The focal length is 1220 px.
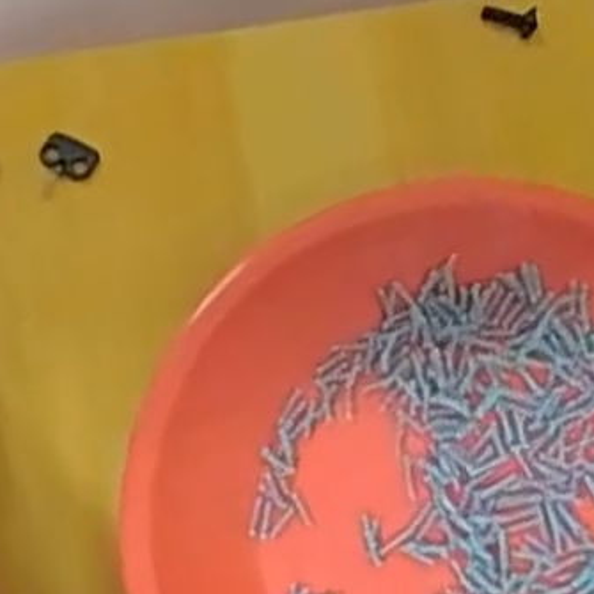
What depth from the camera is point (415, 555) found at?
34.8 cm

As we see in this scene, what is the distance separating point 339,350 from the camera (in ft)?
1.212

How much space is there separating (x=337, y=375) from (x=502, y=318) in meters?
0.053

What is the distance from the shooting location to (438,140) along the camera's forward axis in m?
0.407

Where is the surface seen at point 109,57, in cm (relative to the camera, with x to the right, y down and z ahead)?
(-6.1, -7.8, 39.7)

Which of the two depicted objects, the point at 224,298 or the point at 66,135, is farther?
the point at 66,135

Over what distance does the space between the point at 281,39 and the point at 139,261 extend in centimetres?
8.6

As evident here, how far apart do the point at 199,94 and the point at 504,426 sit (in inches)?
5.75

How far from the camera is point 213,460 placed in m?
0.353

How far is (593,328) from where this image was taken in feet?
1.197

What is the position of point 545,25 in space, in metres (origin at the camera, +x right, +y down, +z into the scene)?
(0.082, -0.090, 0.405)

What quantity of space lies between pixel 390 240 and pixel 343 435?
0.060m

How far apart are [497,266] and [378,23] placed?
0.318 ft

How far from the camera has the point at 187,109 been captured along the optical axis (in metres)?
0.401

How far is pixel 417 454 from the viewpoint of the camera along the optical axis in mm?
358

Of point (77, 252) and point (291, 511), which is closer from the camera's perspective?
point (291, 511)

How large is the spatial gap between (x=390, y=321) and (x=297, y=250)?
0.038m

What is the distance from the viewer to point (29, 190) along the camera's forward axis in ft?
1.290

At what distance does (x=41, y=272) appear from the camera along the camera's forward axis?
39.1cm

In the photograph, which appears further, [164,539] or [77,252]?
[77,252]

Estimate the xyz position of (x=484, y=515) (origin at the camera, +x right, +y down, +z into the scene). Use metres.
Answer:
(0.055, 0.063, 0.352)
